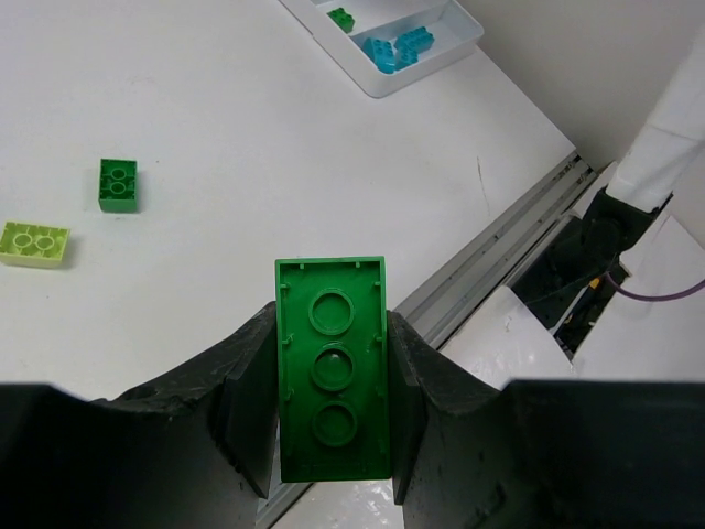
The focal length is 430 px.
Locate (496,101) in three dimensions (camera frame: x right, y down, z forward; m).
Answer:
(0.236, -0.274, 0.708)

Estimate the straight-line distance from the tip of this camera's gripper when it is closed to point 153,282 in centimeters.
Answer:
30.8

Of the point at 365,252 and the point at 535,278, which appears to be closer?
the point at 365,252

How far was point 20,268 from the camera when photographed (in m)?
0.37

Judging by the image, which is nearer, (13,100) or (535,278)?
(13,100)

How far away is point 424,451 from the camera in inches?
2.90

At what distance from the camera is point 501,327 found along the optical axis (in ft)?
1.67

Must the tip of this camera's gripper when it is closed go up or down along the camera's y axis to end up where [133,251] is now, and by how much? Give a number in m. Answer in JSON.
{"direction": "up", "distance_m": 0.032}

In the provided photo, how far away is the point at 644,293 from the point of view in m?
0.63

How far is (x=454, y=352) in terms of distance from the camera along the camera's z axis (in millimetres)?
474

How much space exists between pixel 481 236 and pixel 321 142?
243 mm

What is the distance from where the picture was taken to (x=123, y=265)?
397mm

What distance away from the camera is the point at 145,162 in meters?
0.45

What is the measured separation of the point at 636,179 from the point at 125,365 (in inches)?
20.33

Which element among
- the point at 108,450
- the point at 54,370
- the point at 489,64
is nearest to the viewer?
the point at 108,450

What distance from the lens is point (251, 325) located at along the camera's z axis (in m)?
0.12

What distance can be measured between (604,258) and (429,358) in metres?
0.48

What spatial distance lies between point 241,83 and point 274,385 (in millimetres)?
503

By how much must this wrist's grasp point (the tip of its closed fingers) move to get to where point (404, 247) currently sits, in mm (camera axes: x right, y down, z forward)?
(69, -42, 369)

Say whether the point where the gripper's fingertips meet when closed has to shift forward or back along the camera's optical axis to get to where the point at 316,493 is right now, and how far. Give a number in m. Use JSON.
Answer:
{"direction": "forward", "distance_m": 0.221}

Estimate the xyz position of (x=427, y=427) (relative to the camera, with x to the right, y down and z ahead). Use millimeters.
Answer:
(12, 25, 69)

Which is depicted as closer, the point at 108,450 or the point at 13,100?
the point at 108,450

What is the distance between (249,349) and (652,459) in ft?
0.28

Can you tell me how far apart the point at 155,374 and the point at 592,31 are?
769 millimetres

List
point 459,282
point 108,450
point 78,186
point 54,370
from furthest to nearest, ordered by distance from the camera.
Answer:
point 459,282 → point 78,186 → point 54,370 → point 108,450

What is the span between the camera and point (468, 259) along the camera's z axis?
55.4cm

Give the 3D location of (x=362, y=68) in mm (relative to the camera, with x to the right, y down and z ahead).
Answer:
(14, -271, 585)
